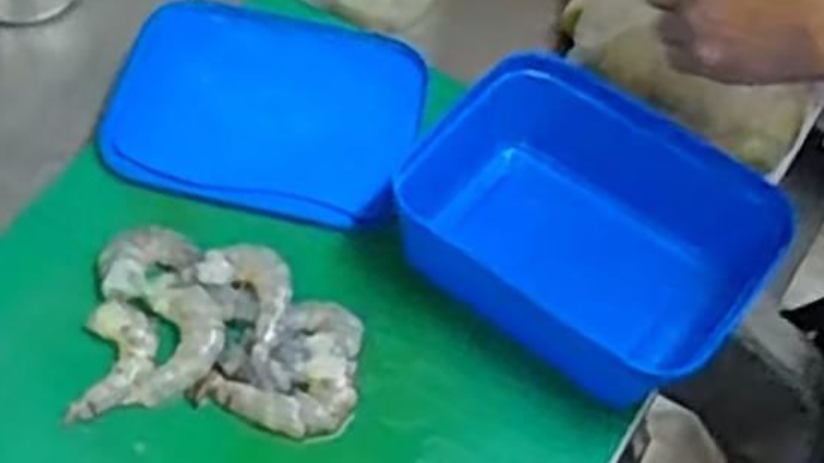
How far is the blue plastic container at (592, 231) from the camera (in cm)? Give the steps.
Edge pixels: (439, 119), (735, 328)
Actual size ≈ 22.0 cm
Apparent size = √((735 - 439)² + (328 - 119)²) = 362 px
Focal length ≈ 1200 px
Depth = focal length · actual size / apparent size = 1200 · 22.0 / 362 = 72.9 cm
